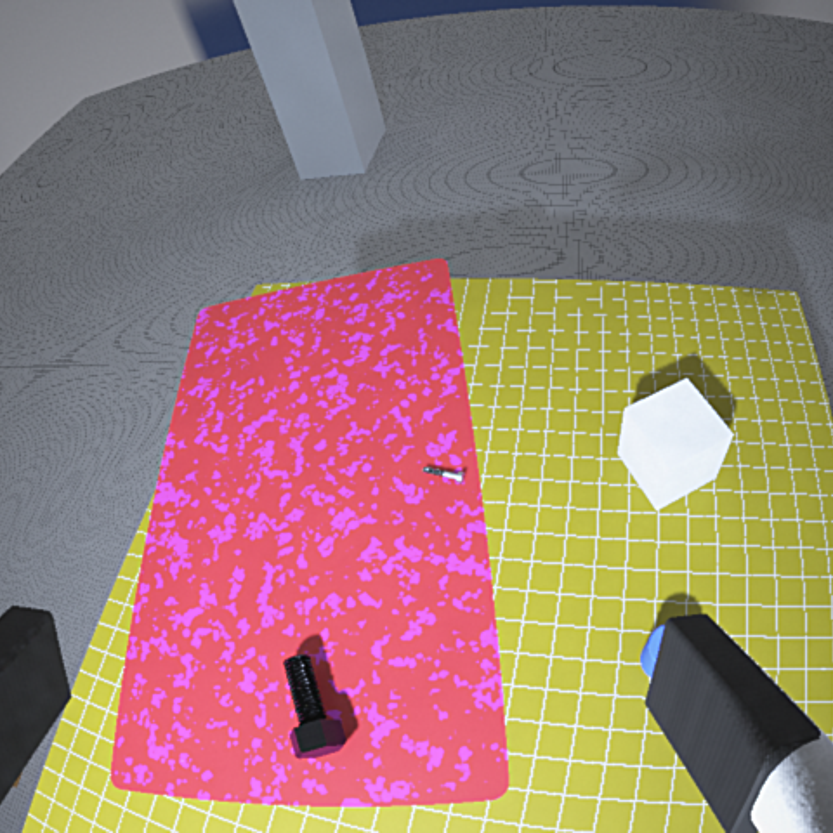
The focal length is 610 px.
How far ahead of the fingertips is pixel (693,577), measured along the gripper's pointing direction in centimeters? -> 25.5 cm in the pointing direction.
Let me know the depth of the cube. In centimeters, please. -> About 37.1 cm.
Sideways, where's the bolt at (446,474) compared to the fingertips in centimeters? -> 6.5 cm to the right, more or less.
